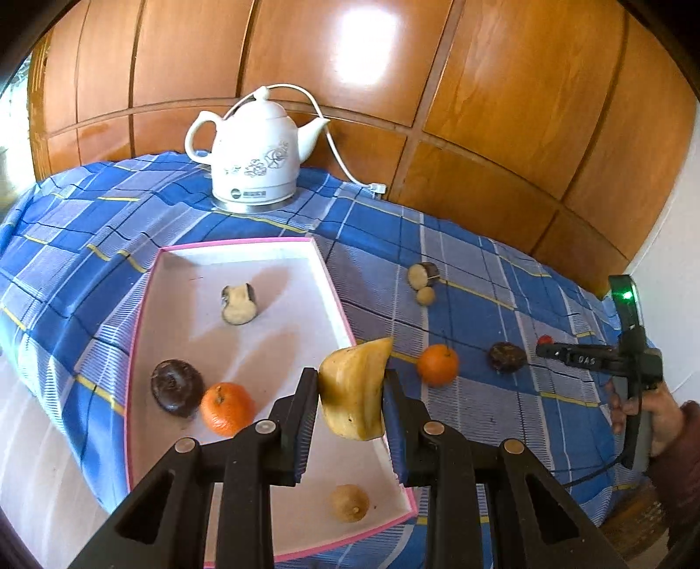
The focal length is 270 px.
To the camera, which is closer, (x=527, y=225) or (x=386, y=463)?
(x=386, y=463)

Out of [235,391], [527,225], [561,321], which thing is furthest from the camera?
[527,225]

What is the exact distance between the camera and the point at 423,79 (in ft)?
1.164

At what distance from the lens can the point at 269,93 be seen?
30.2 centimetres

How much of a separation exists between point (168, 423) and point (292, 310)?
161mm

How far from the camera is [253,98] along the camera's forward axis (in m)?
0.416

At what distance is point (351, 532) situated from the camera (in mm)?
140

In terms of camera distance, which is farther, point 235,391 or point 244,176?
point 244,176

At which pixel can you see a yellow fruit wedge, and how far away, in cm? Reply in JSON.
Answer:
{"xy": [355, 388], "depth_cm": 10.4}

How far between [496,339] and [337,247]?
0.251 m

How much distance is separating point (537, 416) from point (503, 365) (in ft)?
0.276

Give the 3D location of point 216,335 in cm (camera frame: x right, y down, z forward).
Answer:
(-12.1, 2.8, 22.7)

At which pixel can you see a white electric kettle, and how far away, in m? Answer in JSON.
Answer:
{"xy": [254, 153], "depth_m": 0.323}

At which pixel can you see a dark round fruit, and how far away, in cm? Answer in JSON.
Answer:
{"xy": [177, 388], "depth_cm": 16.3}

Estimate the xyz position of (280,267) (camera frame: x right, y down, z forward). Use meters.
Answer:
(-0.079, -0.044, 0.307)

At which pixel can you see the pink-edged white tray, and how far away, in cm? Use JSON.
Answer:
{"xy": [271, 350], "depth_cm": 23.2}

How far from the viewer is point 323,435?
191 millimetres

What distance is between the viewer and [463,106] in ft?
1.229

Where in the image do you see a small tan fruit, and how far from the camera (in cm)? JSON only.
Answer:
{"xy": [350, 502], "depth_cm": 13.9}

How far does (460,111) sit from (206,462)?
1.927 ft

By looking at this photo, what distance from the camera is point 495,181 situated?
46.9 centimetres

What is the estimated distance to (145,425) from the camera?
15.0cm
